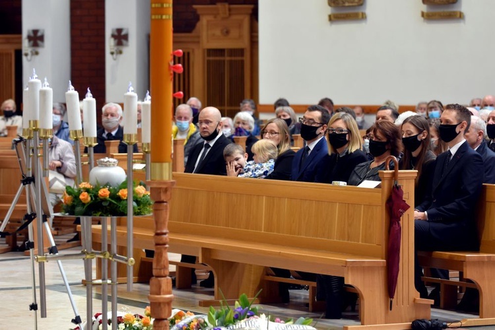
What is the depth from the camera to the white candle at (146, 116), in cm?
826.6
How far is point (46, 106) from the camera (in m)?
8.734
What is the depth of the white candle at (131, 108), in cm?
825.8
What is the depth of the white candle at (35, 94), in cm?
885.2
